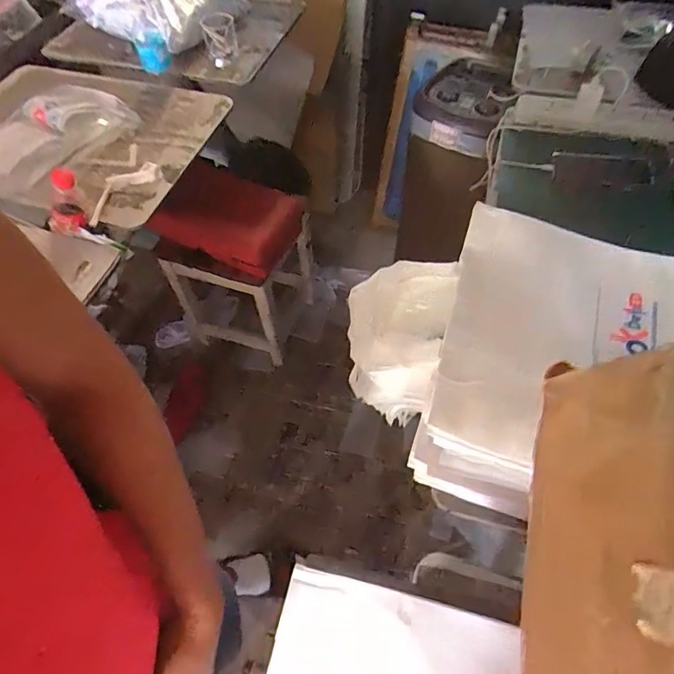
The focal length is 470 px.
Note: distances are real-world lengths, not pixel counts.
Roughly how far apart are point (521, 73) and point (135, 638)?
120.0 cm

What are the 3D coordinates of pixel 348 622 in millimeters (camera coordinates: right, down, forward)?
(10, 245, 407)

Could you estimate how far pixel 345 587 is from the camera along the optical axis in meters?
0.419

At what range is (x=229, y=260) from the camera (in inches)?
44.61

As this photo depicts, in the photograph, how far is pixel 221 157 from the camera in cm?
182.8

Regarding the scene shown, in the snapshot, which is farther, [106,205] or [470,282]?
[106,205]

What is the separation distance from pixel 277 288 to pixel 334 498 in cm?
69.4

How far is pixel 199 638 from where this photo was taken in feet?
1.361

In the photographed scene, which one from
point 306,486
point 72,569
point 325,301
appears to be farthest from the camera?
point 325,301

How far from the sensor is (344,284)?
5.470ft

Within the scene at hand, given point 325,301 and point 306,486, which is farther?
point 325,301

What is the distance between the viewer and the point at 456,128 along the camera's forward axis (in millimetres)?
1118

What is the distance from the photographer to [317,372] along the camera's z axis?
1555mm

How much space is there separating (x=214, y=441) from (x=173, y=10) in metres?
1.145

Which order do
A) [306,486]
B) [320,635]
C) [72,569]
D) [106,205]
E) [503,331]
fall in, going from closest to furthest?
[72,569] < [320,635] < [503,331] < [106,205] < [306,486]

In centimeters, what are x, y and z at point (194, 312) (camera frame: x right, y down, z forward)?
(-43.9, -7.6, 145.7)

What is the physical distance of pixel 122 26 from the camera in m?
1.049

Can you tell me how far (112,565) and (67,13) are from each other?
1.360 metres

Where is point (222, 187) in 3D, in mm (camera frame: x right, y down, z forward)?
(-324, -422, 1338)

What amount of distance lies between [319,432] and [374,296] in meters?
0.904

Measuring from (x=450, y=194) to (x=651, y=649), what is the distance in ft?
4.918

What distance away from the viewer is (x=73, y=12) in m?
1.138
